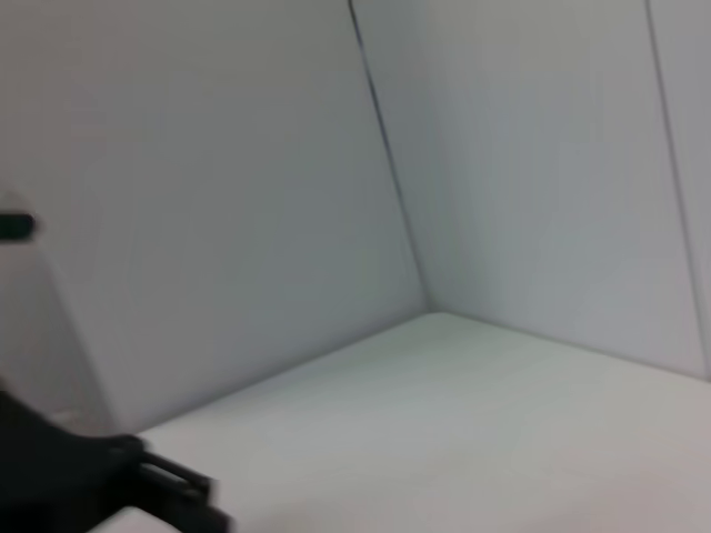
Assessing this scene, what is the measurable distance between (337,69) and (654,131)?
17.70 inches

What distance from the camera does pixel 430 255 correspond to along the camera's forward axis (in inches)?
34.87

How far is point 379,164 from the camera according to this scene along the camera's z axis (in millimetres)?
876

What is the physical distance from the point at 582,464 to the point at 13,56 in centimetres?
67.1

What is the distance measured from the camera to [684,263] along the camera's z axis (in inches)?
20.25

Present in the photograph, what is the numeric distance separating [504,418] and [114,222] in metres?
0.474

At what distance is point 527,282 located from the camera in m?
0.710

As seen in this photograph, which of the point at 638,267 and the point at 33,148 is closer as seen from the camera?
the point at 638,267

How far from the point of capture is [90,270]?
2.473 feet

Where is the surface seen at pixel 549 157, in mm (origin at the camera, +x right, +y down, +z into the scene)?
(168, -100, 610)

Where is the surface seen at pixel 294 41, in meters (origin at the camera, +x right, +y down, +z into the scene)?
(-0.082, -0.275, 0.819)

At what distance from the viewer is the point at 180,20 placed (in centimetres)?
76.6

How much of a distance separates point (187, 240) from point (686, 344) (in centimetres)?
53.4

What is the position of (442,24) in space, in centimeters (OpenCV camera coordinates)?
(8.1, -24.7, 68.8)

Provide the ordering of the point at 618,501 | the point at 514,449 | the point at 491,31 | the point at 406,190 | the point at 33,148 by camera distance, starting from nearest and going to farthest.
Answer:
the point at 618,501, the point at 514,449, the point at 491,31, the point at 33,148, the point at 406,190

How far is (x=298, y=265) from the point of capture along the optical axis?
84.4 cm

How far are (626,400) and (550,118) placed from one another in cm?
24.6

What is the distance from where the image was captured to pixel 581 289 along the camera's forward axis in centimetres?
63.4

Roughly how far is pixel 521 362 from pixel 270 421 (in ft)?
0.863

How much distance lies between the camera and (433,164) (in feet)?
2.617

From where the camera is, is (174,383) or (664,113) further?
(174,383)

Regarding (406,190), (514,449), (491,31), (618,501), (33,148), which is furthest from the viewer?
(406,190)
